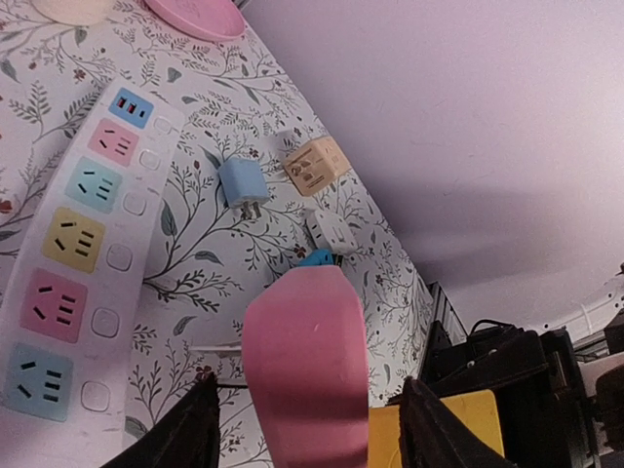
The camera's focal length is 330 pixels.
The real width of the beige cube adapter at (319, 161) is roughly 70 millimetres.
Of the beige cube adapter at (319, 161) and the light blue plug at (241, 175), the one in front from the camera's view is the light blue plug.
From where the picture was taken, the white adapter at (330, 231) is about 387 millimetres away.
